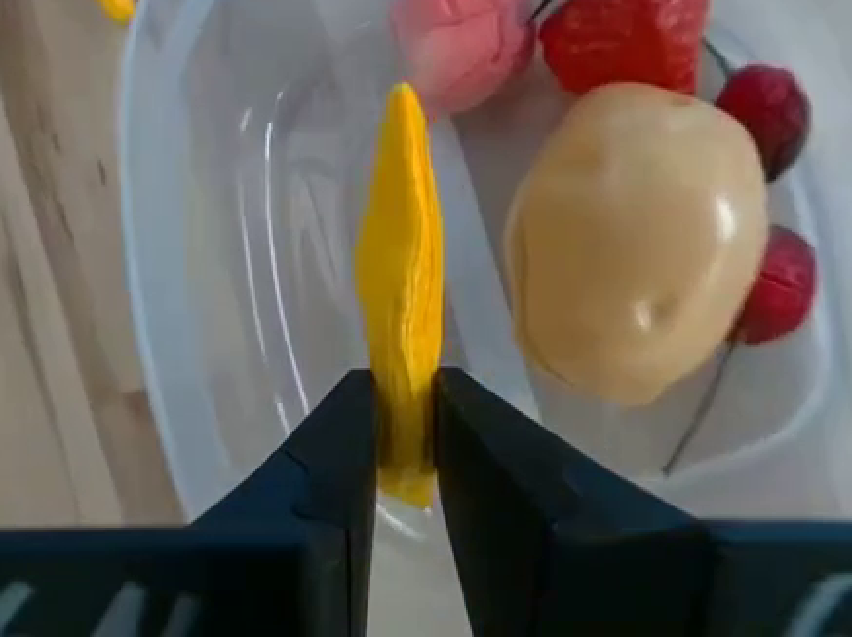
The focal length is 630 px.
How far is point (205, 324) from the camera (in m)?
0.162
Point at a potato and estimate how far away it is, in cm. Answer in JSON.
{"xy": [626, 273], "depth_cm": 10.4}
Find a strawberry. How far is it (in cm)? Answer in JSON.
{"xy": [632, 24], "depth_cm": 11.6}
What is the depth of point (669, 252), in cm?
10.3
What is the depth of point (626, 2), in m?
0.116
